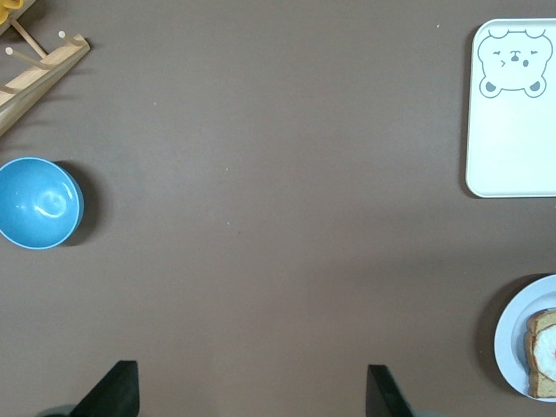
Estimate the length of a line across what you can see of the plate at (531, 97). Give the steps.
Physical span ≈ 26.8 cm
Opposite edges: (530, 19), (530, 196)
Apparent span = 196 - 19 = 177 px
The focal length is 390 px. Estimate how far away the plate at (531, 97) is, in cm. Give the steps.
Depth = focal length · physical span / apparent span = 390 · 26.8 / 177 = 59.1 cm
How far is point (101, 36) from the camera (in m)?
0.582
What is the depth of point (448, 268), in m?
0.639
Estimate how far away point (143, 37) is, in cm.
58.3
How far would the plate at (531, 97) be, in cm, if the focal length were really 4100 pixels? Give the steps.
Depth = focal length · physical span / apparent span = 4100 · 26.8 / 177 = 620.8 cm
